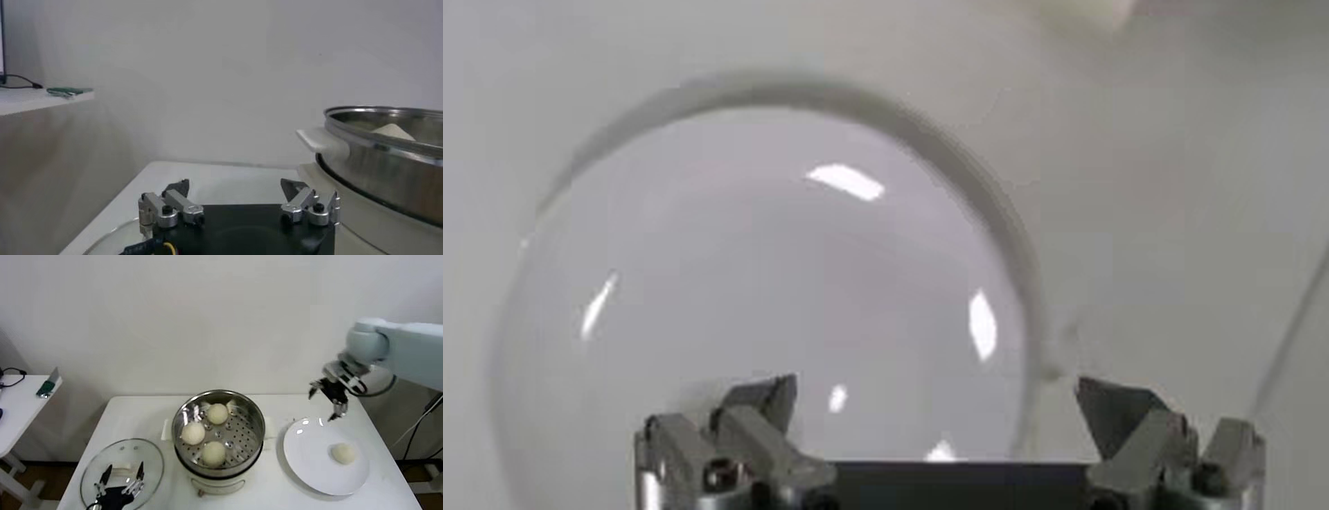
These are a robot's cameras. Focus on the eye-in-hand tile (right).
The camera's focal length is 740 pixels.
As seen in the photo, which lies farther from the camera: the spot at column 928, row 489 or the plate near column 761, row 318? plate near column 761, row 318
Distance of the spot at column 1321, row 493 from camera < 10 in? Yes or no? no
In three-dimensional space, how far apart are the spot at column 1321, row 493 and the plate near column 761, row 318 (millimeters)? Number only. 420
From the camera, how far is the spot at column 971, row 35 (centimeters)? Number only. 45.8
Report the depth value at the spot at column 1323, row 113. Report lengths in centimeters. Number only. 50.0
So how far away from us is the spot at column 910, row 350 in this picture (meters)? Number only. 0.471
